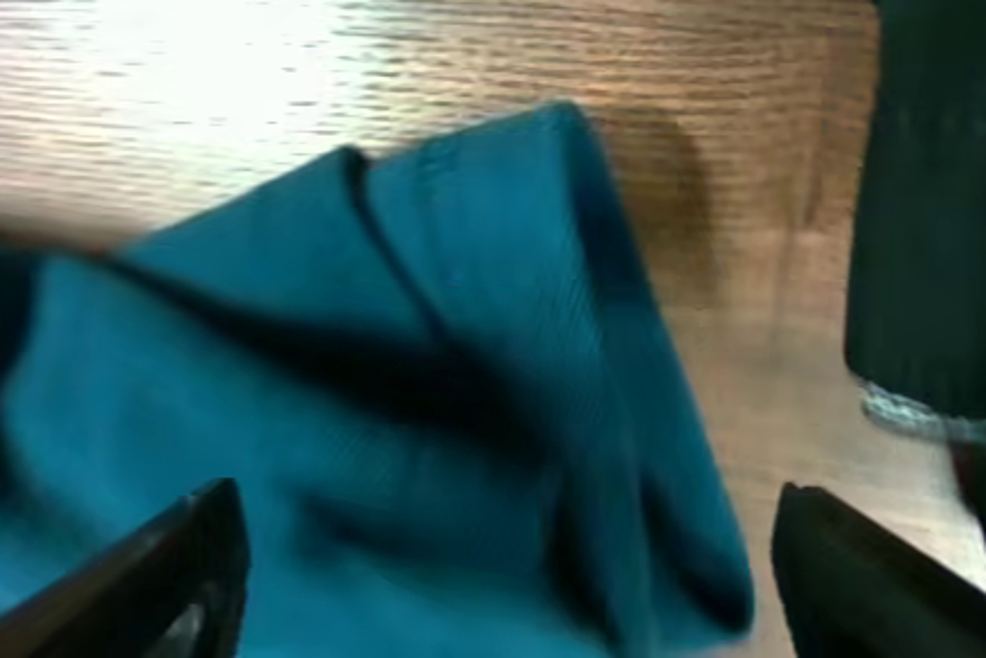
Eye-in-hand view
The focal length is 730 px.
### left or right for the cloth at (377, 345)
left

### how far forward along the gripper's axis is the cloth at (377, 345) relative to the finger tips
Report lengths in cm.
4.4 cm

